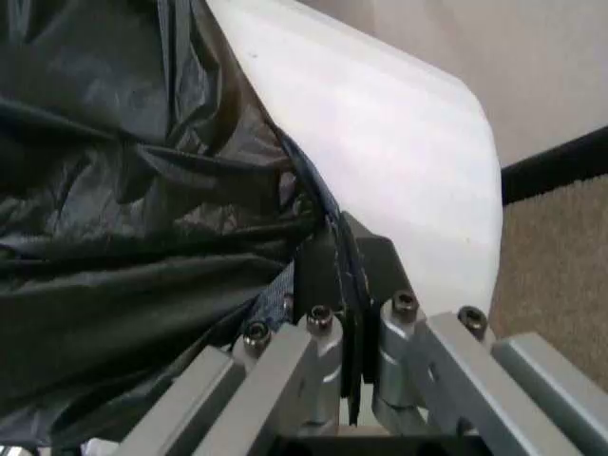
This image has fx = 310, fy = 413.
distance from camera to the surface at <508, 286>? 421mm.
